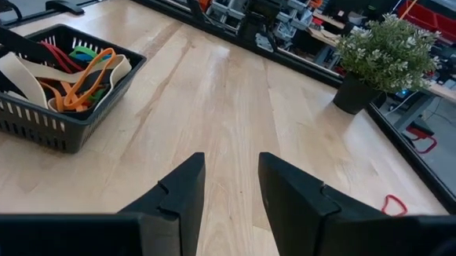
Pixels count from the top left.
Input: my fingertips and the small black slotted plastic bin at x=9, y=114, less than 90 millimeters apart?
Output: no
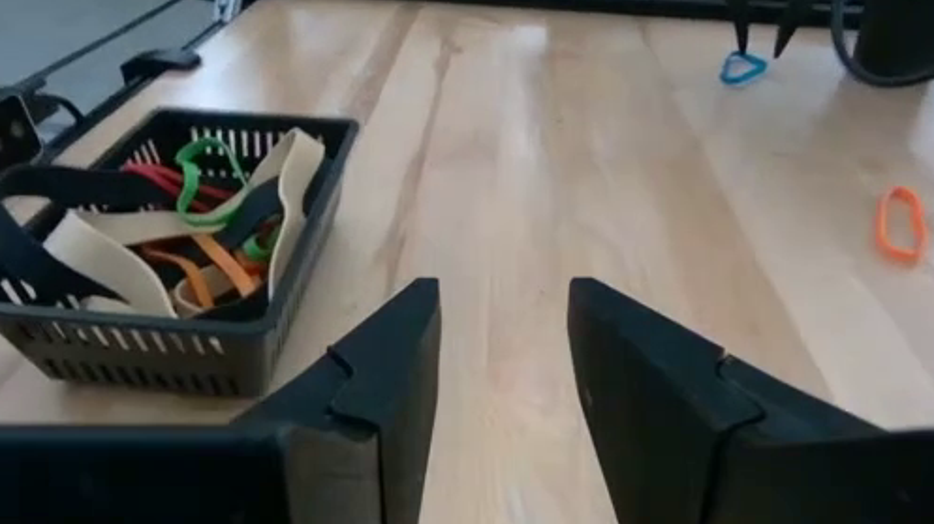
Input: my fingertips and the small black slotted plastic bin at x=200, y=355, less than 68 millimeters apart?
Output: no
